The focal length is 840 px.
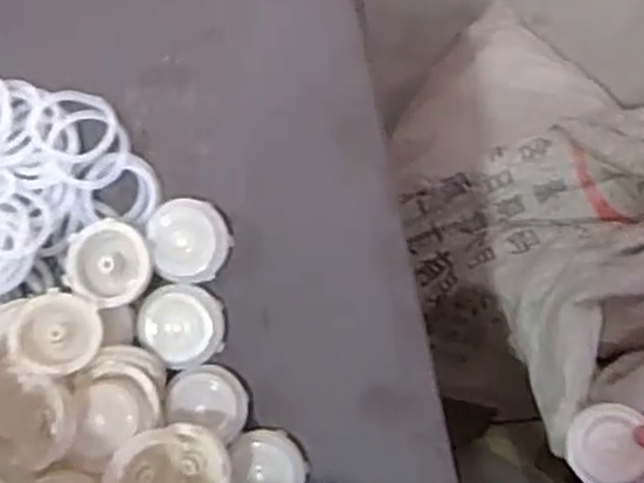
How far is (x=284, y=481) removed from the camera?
0.584 m

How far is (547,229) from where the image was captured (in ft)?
2.946

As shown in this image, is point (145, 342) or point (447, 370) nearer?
point (145, 342)

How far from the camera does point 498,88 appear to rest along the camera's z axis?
1.125m

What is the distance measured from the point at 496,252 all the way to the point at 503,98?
0.280 m

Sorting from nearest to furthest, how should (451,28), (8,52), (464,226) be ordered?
(8,52) → (464,226) → (451,28)

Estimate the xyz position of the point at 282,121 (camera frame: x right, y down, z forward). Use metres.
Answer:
(-0.028, -0.085, 0.594)

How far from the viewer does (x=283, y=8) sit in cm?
58.6

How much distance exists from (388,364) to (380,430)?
0.161 ft

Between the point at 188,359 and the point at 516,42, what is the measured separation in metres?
0.766

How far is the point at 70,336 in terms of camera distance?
56.3 centimetres

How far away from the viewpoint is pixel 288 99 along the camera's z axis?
0.592 meters

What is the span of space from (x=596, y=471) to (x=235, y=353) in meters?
0.258

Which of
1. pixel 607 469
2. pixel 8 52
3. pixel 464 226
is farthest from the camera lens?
pixel 464 226

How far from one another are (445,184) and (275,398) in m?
0.489

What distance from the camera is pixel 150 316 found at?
0.582m

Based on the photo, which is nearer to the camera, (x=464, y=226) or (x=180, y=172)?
(x=180, y=172)

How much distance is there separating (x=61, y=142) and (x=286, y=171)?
6.31 inches

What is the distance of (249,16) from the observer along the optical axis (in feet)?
1.945

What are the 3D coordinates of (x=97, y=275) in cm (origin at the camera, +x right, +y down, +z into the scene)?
(-15.7, 2.4, 59.1)

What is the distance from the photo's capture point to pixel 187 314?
0.589m

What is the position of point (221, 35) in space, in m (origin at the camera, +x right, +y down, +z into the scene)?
(-0.071, -0.145, 0.598)
